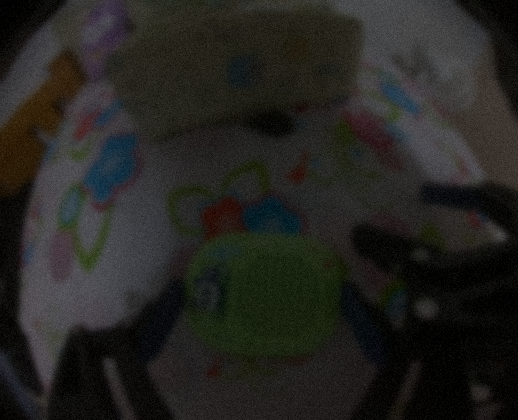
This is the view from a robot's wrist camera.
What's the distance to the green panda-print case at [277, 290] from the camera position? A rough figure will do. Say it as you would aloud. one hundred five millimetres
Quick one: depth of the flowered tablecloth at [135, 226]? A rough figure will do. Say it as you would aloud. one hundred twenty-seven millimetres
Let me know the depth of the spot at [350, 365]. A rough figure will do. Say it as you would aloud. ninety-six millimetres
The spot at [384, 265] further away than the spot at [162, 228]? nope
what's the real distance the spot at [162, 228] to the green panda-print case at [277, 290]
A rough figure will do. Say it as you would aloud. eighty-eight millimetres
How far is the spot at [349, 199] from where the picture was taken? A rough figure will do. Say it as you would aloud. one hundred thirty-two millimetres
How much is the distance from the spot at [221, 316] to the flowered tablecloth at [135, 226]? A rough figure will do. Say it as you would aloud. ninety millimetres
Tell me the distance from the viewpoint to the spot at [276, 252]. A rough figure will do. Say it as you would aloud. one hundred twelve millimetres
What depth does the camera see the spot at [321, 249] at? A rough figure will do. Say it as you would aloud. one hundred twelve millimetres
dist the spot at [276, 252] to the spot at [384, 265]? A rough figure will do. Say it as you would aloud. fifty-nine millimetres
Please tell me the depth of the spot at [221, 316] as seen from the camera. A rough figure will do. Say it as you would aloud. one hundred one millimetres
